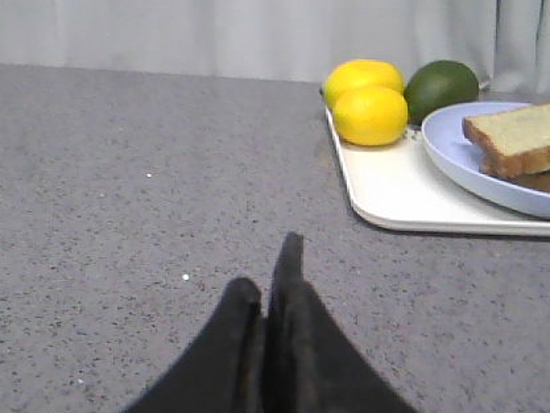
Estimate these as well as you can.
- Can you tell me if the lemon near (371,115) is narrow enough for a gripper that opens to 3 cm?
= No.
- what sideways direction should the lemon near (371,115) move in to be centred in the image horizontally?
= left
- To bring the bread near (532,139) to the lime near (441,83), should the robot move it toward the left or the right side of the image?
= left
